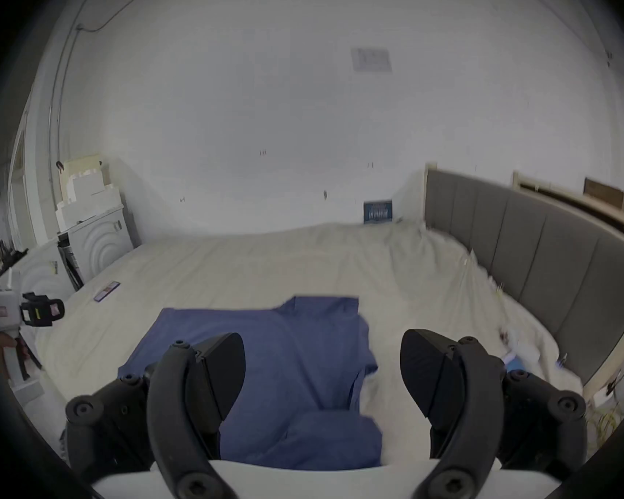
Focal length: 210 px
What's the distance to the spot at [382, 113] from the camera position?
Around 95 cm
Range to the spot at [359, 306]?
Around 55 cm
Depth of the spot at [496, 177] from the viewer?
Around 100 cm
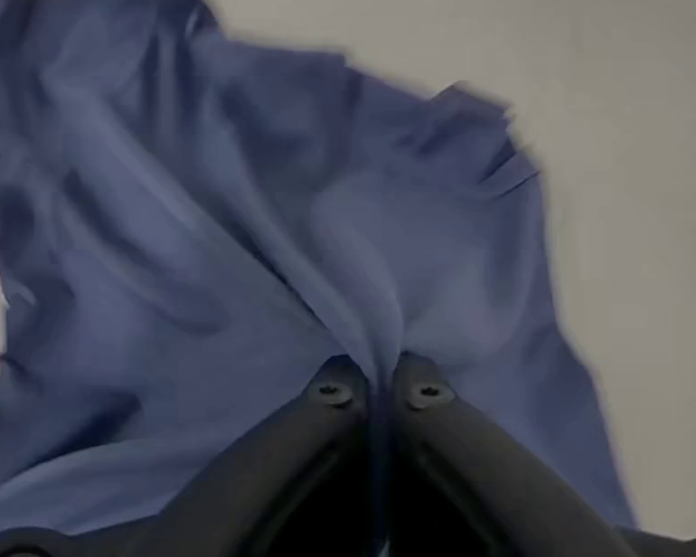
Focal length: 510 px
What's the distance to the spot at [219, 514] from the camera position?
Around 7 cm
Range to the spot at [663, 136]?
Around 37 cm
Depth of the spot at [23, 136] from the viewer?
Around 20 cm
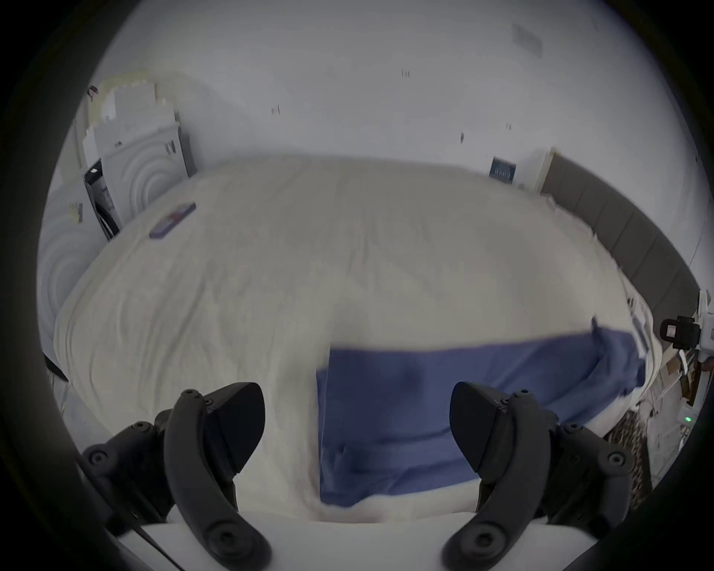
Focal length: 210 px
What's the distance to the spot at [343, 471] from the camera position?
Around 15 cm
Range to the spot at [236, 437]?
Around 6 cm
Depth of the spot at [529, 339] from the viewer?
Around 25 cm
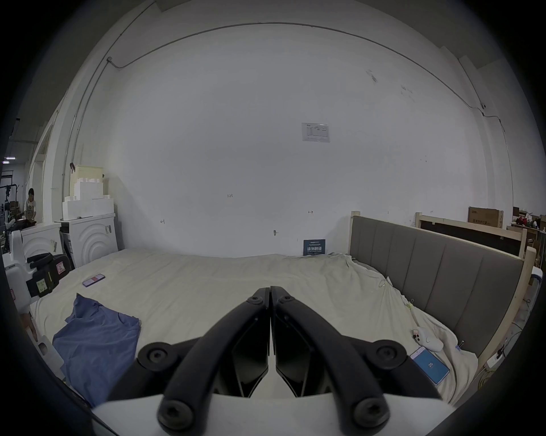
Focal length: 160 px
What's the distance to the spot at [405, 300] from the camera position?
Around 44 cm
Range to the spot at [221, 162]?
Around 116 cm
Depth of the spot at [345, 139] from the viewer?
Around 115 cm
